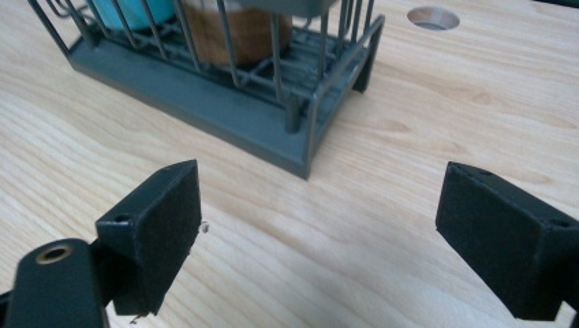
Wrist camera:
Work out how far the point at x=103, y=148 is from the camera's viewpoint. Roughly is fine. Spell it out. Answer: Twenty centimetres
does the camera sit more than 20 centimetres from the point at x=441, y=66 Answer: Yes
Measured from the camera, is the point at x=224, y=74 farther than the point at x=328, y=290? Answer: Yes
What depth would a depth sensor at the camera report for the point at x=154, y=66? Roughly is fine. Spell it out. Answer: Twenty-two centimetres
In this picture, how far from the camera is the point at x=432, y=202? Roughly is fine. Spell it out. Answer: Seventeen centimetres
